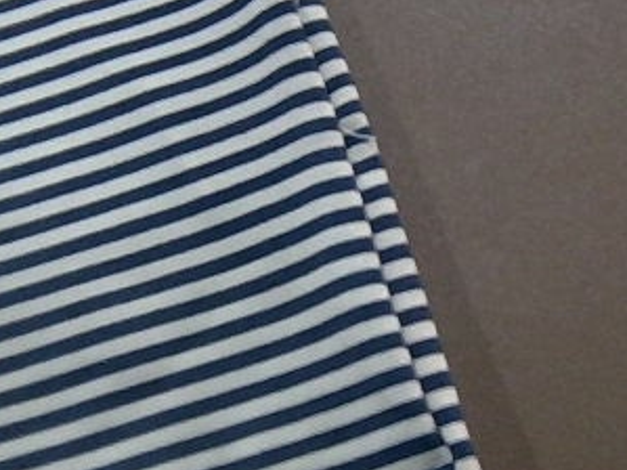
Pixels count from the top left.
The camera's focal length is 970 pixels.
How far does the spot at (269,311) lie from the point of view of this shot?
18.6 centimeters.

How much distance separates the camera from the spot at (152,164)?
That's 19.9 centimeters.

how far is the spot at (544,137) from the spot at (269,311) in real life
approx 6.3 centimeters

